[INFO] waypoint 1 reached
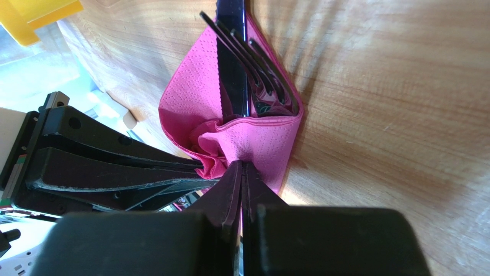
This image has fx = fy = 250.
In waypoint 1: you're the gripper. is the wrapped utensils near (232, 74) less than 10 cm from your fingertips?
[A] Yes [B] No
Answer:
A
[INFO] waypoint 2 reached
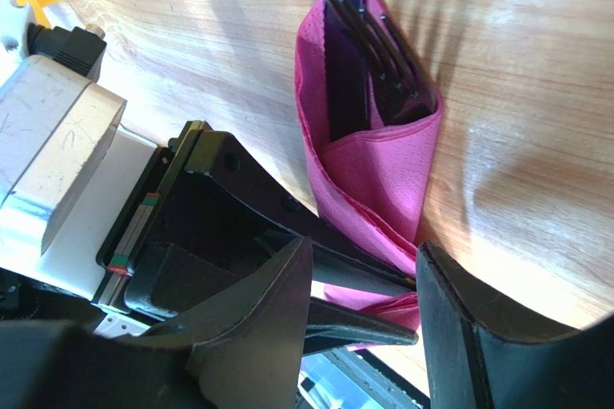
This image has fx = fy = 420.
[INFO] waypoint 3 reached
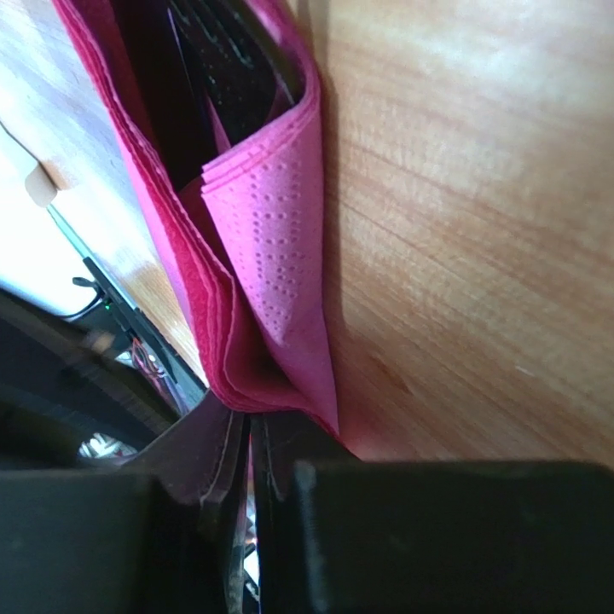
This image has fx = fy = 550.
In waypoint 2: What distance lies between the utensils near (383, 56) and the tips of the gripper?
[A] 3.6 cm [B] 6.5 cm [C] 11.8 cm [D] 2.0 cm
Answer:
B
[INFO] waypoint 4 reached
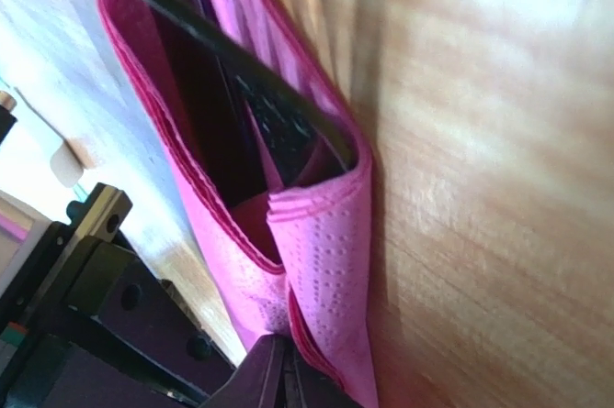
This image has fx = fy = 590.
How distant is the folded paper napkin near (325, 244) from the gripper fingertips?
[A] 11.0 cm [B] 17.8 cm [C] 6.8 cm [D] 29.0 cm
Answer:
C
